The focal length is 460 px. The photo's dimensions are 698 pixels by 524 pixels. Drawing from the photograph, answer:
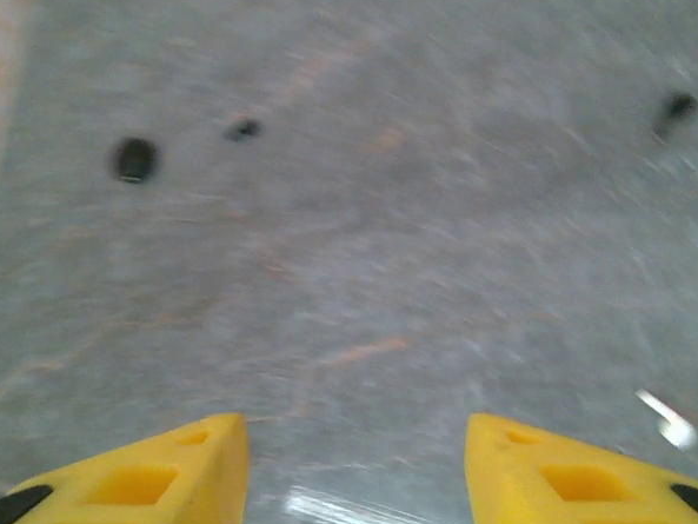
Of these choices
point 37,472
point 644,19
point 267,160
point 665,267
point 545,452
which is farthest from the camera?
point 37,472

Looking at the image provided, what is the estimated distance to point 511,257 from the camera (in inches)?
12.99

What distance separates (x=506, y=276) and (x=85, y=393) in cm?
42.4

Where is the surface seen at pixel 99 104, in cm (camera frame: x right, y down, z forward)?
(-29.4, -18.6, 54.2)

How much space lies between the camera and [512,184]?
339 millimetres

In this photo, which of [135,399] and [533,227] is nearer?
[533,227]

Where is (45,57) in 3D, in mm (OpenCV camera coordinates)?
(-397, -268, 602)

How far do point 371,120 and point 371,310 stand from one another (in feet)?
0.53

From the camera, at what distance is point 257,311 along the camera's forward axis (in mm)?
405

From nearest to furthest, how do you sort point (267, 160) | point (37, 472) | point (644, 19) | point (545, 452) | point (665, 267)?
1. point (545, 452)
2. point (665, 267)
3. point (644, 19)
4. point (267, 160)
5. point (37, 472)

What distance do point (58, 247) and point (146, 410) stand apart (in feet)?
0.75

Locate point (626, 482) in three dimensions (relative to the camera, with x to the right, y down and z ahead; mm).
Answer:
(39, 31, 64)

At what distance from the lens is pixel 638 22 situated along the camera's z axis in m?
0.32

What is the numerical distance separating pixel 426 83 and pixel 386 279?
0.549ft

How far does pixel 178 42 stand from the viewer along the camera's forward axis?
1.665 feet

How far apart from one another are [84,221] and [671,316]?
0.56m

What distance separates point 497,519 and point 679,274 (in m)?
0.29

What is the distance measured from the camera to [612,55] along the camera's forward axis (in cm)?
32.7

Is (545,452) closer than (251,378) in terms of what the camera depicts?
Yes

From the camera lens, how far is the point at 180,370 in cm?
42.6

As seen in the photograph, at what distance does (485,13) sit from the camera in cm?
37.2

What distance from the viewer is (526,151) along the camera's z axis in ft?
1.11

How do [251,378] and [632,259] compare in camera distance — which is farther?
[251,378]
